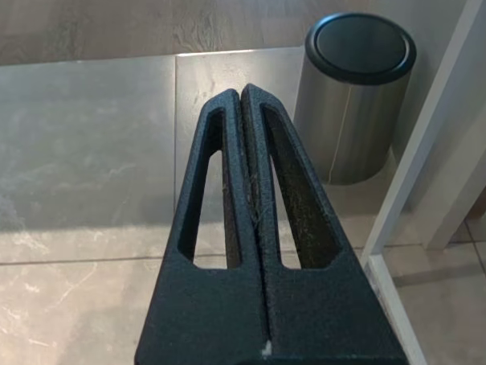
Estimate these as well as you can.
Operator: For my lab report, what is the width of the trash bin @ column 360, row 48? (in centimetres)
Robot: 19.5
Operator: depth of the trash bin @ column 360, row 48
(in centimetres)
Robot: 95.9
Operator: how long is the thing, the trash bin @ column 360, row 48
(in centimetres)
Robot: 36.3
